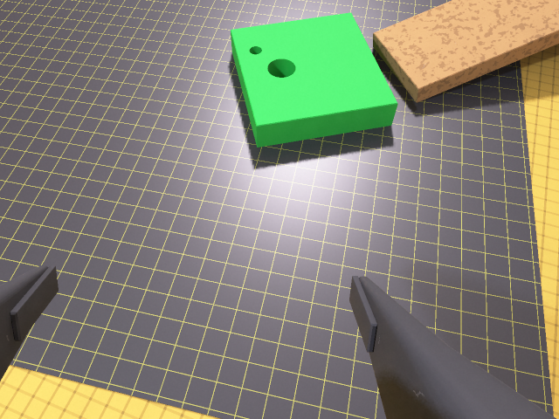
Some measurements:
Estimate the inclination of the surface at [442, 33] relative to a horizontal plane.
about 10°
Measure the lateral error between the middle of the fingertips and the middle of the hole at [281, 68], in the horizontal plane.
about 21.3 cm
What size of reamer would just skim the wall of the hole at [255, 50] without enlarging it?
about 0.9 cm
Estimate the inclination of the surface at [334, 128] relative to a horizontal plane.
about 90°
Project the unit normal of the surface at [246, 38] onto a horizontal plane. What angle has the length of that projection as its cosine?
about 90°
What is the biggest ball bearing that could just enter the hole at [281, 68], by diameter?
about 1.9 cm
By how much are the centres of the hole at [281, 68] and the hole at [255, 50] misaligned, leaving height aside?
about 2.6 cm
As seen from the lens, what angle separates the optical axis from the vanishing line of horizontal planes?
about 56°
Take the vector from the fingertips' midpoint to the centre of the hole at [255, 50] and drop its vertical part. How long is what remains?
about 23.0 cm
